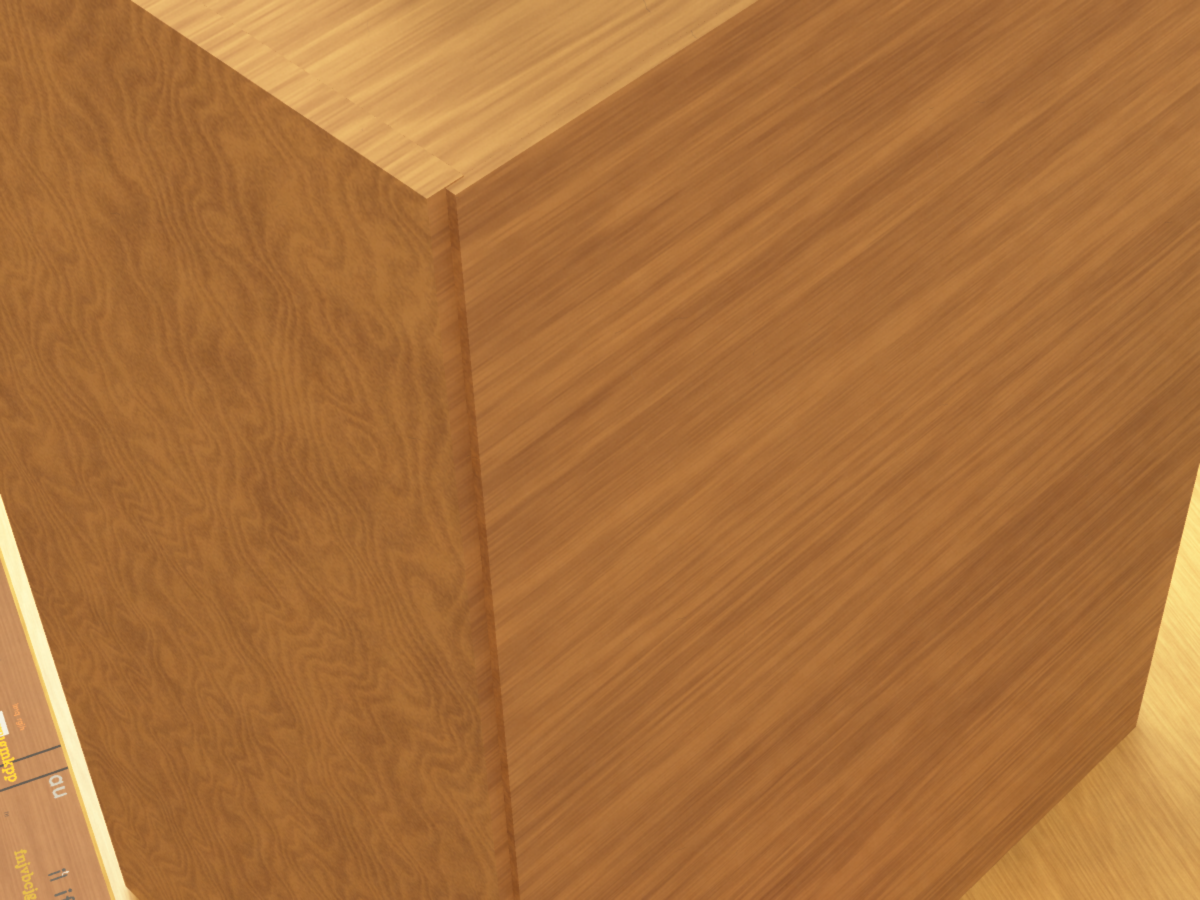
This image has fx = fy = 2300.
Input: which one is more distant the point at (x=534, y=319) or the point at (x=1165, y=634)
Output: point at (x=1165, y=634)
Input: which one is more distant the point at (x=194, y=874) or the point at (x=1193, y=525)
Output: point at (x=1193, y=525)
Input: which one is more distant the point at (x=844, y=418) or the point at (x=338, y=50)
Output: point at (x=844, y=418)
Input: What depth does the camera see the point at (x=1024, y=741) at in centimetres? A rough figure will do. Digits only.
Output: 108
Input: What's the 3D distance the point at (x=194, y=874) to the point at (x=1165, y=634) in centimetres? A rough figure will do. Digits only.
Output: 54
Input: How much is the distance from the point at (x=1024, y=741) to the point at (x=338, y=50) in centimetres? A rough figure will do. Digits only.
Output: 61
